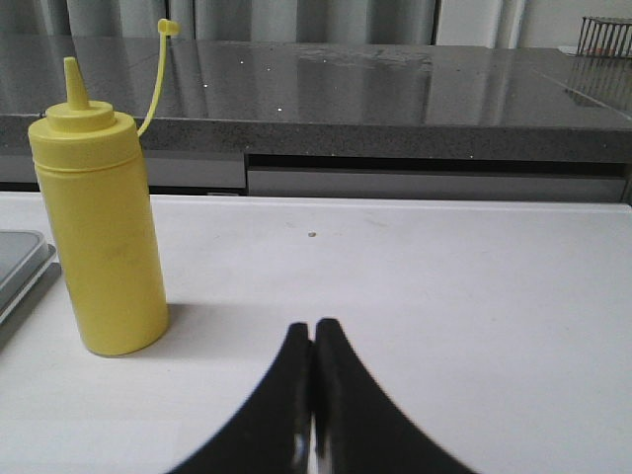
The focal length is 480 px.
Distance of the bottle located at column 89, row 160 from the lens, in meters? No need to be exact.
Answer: Depth: 0.28 meters.
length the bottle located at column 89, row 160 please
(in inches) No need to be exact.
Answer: It measures roughly 8 inches.
